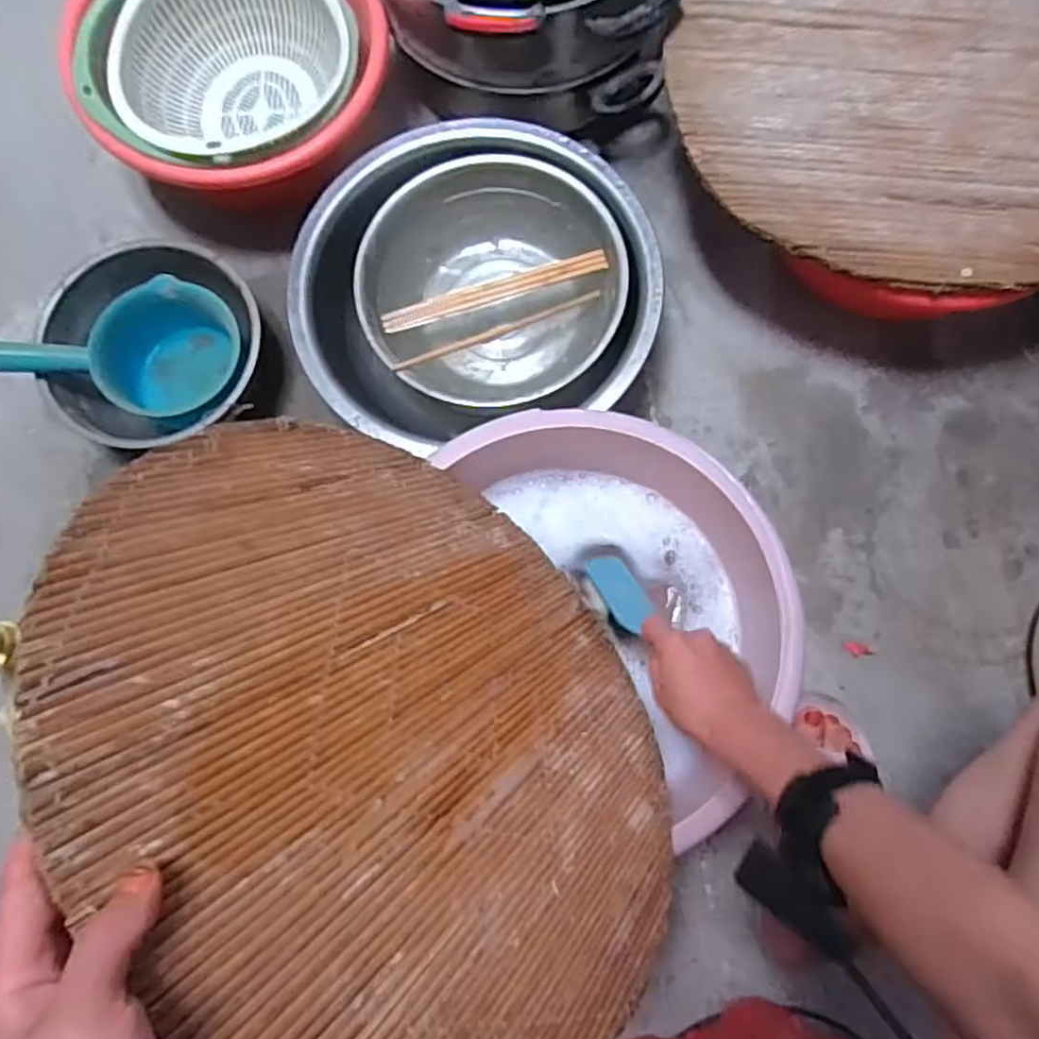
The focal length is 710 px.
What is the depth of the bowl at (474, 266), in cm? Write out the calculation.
Endpoints: (352, 278), (631, 278)
Real span ≈ 29.0 cm
Span in the image = 631 - 352 = 279 px
Distance = focal length × real span / span in the image = 710 × 29.0 / 279 = 73.8 cm
